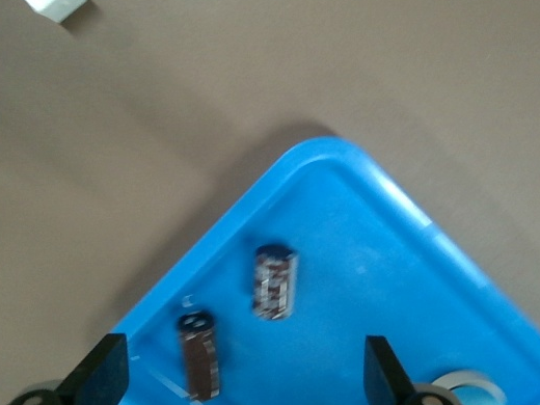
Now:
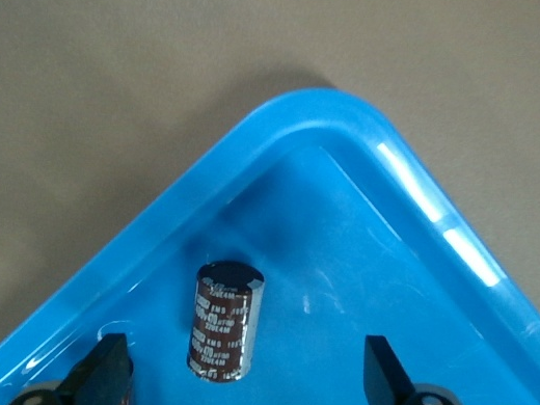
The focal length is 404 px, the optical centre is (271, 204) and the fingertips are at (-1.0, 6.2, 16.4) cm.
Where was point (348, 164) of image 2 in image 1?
[345, 179]
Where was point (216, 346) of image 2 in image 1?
[270, 296]
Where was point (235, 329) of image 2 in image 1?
[282, 285]
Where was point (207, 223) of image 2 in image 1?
[257, 223]
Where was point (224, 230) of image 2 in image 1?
[269, 224]
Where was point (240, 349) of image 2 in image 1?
[285, 298]
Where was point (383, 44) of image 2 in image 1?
[359, 102]
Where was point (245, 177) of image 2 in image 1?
[281, 191]
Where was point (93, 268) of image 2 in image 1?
[185, 261]
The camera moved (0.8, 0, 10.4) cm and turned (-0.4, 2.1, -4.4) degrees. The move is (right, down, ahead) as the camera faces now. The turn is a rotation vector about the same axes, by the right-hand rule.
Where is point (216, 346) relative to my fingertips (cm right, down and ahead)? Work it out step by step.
In image 1: (270, 296)
Lens distortion: small
Without the rotation = (270, 296) rotated by (0.4, -2.1, 4.4) degrees = (248, 292)
Shift in y = 292 - 346 = -54 px
Pixels from centre = 292 - 204 = 88 px
Depth = (focal length * move down - pixels from centre * move ahead) / shift = (404 * 0 - 88 * 10.4) / (-54) = (0 - 915.2) / (-54) = -915.2 / (-54) = 16.9 cm
Right of the camera = (x - centre x) * depth / focal length = (216 - 271) * 16.9 / 404 = -2.3 cm
Down from the camera = (y - centre y) * depth / focal length = (346 - 204) * 16.9 / 404 = 5.9 cm
From the fingertips = (right, down, depth) - fingertips = (-2.3, 5.9, 16.9) - (-1.0, 6.2, 16.4) = (-1.3, -0.3, 0.5) cm
Is that point where the fingertips would close? yes
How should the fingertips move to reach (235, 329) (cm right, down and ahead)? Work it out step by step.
In image 1: (282, 285)
Lens distortion: small
Without the rotation = (282, 285) rotated by (0.4, -2.1, 4.4) degrees = (261, 282)
Shift in y = 282 - 329 = -47 px
Pixels from centre = 282 - 204 = 78 px
Depth = (focal length * move down - pixels from centre * move ahead) / shift = (404 * 0 - 78 * 10.4) / (-47) = (0 - 811.2) / (-47) = -811.2 / (-47) = 17.3 cm
Right of the camera = (x - centre x) * depth / focal length = (235 - 271) * 17.3 / 404 = -1.5 cm
Down from the camera = (y - centre y) * depth / focal length = (329 - 204) * 17.3 / 404 = 5.4 cm
From the fingertips = (right, down, depth) - fingertips = (-1.5, 5.4, 17.3) - (-1.0, 6.2, 16.4) = (-0.5, -0.8, 0.9) cm
Is that point where the fingertips would close? maybe
